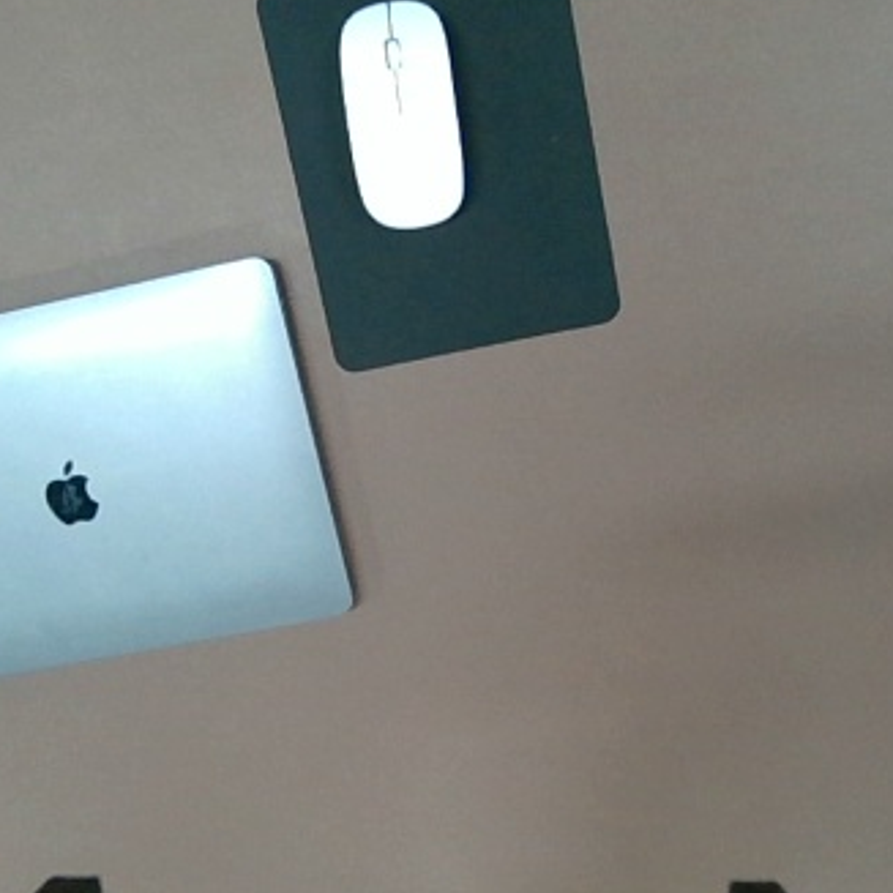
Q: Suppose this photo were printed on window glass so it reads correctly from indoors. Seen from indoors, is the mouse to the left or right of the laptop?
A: right
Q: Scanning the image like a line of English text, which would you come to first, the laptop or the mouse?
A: the laptop
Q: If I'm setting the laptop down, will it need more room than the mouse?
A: yes
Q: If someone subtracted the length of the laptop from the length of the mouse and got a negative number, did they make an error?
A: no
